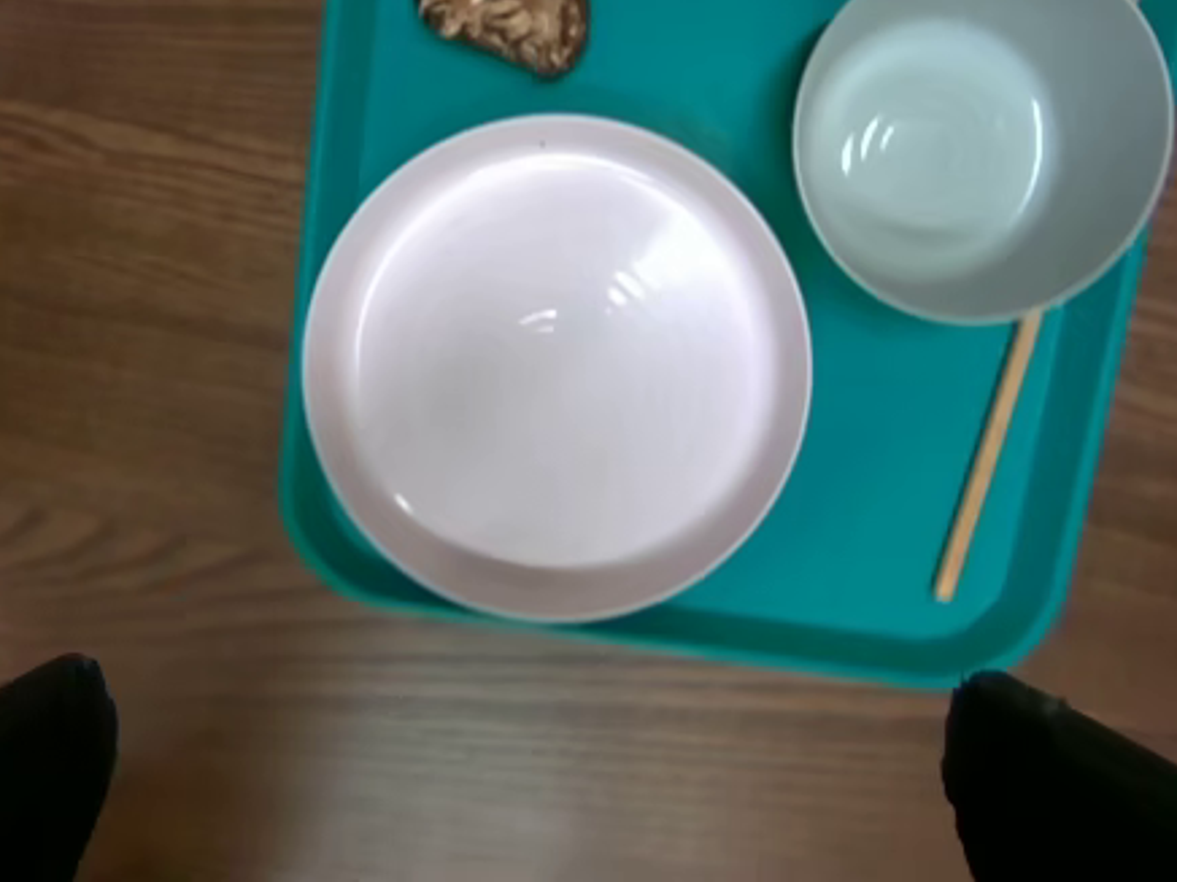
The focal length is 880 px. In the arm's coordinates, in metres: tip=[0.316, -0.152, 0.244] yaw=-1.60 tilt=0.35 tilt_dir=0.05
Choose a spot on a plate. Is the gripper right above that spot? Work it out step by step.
Plate: pixel (560, 373)
Where the gripper would land: (550, 418)
Error right in the picture ≈ 0.004 m
Error up in the picture ≈ 0.017 m
Picture right, in the arm's axes = (cos(yaw), sin(yaw)) = (cos(-1.60), sin(-1.60)) = (-0.029, -1.000)
Picture up, in the arm's axes = (-sin(yaw), cos(yaw)) = (1.000, -0.029)
Move = error right * picture right + error up * picture up = 0.004 * (-0.029, -1.000) + 0.017 * (1.000, -0.029) = (0.017, -0.004) m
Goal = tip + move = (0.316, -0.152) + (0.017, -0.004) = (0.333, -0.156) m
Distance to move = sqrt(0.017^2 + (-0.004)^2) = 0.017 m
Lined up (within 0.02 m)? 0.017 < 0.02, so yes
